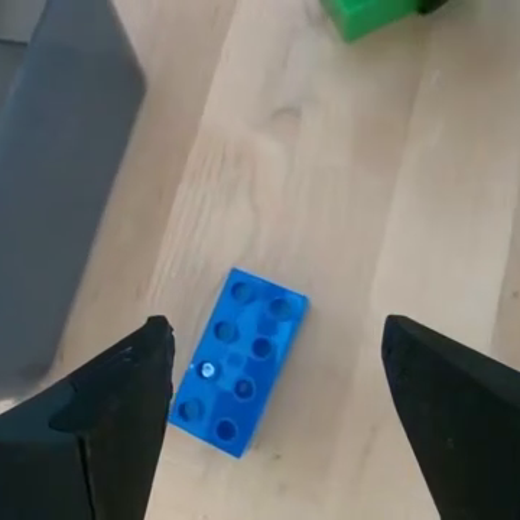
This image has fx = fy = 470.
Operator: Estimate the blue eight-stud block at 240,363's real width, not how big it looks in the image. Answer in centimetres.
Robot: Approximately 3.1 cm
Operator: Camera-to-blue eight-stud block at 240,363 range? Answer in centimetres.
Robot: Approximately 17.0 cm
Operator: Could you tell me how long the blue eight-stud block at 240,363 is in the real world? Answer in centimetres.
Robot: Approximately 6.3 cm
